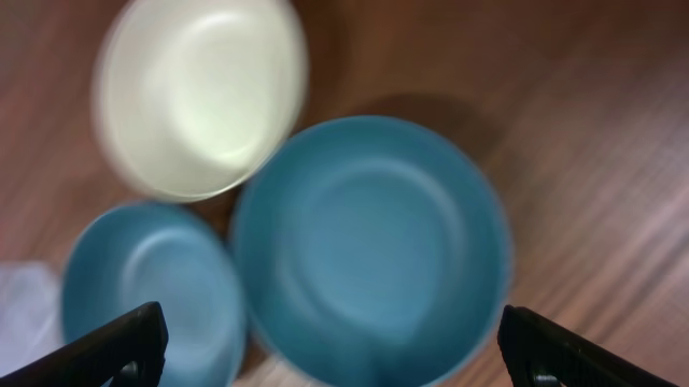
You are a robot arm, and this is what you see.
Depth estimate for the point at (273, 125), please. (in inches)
Approx. 13 in
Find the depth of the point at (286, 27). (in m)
Approx. 0.29 m
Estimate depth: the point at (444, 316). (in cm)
Approx. 27 cm
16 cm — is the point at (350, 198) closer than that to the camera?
No
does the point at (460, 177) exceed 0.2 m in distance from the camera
Yes
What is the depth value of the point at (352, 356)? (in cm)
Approx. 28 cm
